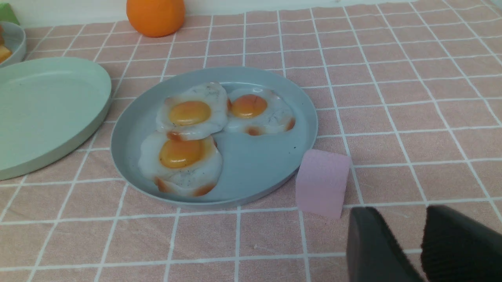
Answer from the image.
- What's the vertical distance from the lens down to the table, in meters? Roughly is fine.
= 0.23
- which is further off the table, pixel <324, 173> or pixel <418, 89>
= pixel <324, 173>
